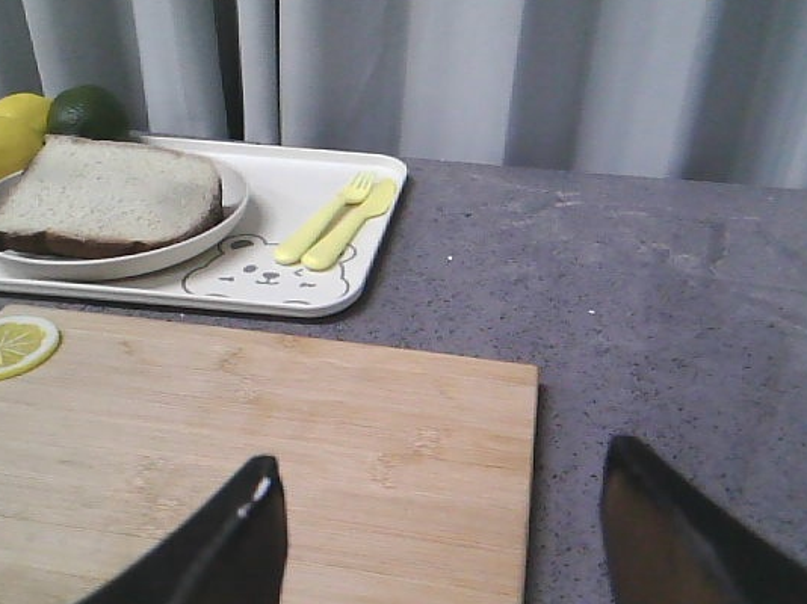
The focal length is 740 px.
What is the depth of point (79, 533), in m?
0.32
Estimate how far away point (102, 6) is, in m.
0.75
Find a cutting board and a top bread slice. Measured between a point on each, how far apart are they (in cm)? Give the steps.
Cutting board: at (88, 452), depth ≈ 35.7 cm
Top bread slice: at (92, 198), depth ≈ 51.8 cm
Difference in the image plane ≈ 15.9 cm
Depth difference = 51.8 - 35.7 = 16.1 cm
Straight-line distance = sqrt(difference in the image plane^2 + depth difference^2) = sqrt(15.9^2 + 16.1^2) = 22.6 cm
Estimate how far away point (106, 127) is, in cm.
64.9
